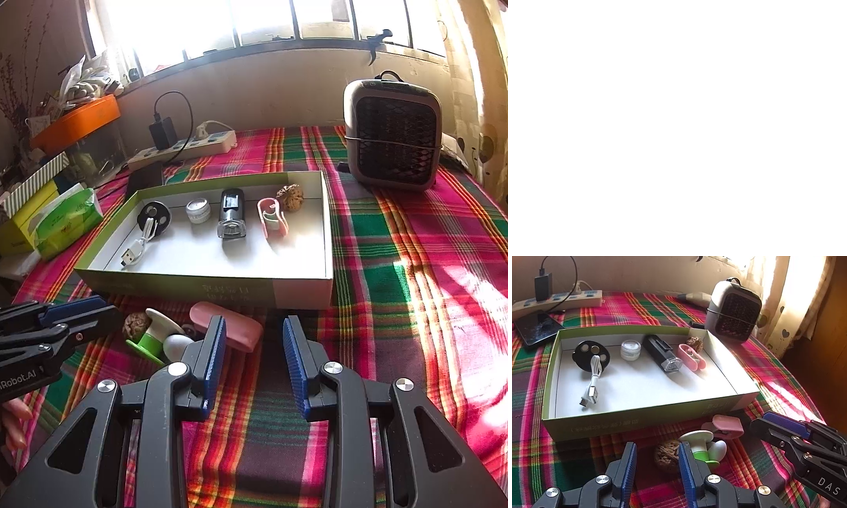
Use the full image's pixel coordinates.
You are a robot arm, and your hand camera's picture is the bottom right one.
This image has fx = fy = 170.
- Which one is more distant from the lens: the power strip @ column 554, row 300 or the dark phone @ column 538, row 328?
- The more distant is the power strip.
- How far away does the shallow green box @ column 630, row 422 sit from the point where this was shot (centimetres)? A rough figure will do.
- It's 14 centimetres away.
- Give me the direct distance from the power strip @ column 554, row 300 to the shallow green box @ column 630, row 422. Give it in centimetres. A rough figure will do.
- It's about 36 centimetres.
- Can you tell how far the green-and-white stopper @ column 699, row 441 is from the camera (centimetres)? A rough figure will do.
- About 14 centimetres from the camera.
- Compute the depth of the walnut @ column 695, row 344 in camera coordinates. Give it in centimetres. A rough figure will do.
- Depth: 25 centimetres.
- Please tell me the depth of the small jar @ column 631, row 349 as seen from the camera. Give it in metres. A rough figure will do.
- Around 0.21 metres.
